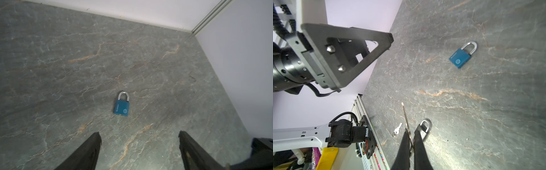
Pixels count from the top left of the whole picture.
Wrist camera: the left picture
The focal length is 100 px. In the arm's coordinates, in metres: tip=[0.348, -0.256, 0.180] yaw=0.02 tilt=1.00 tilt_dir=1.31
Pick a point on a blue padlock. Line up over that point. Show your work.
Blue padlock: pixel (122, 106)
Spot straight below the gripper: (110, 137)
Offset right in the picture ≈ 0.020 m
Offset up in the picture ≈ 0.068 m
Picture right, in the arm's axes = (cos(yaw), sin(yaw)) = (cos(0.02), sin(0.02)) = (1.000, 0.020)
Picture up, in the arm's axes = (-sin(yaw), cos(yaw)) = (-0.020, 1.000)
Move = offset right · picture right + offset up · picture up = 0.020 · (1.000, 0.020) + 0.068 · (-0.020, 1.000) = (0.019, 0.068) m
Goal = tip + move = (0.348, -0.256) + (0.019, 0.068) = (0.367, -0.188) m
Length of the move = √(0.019² + 0.068²) = 0.071 m
Lined up before the move (within 0.02 m)? 0.071 ≥ 0.02, so no
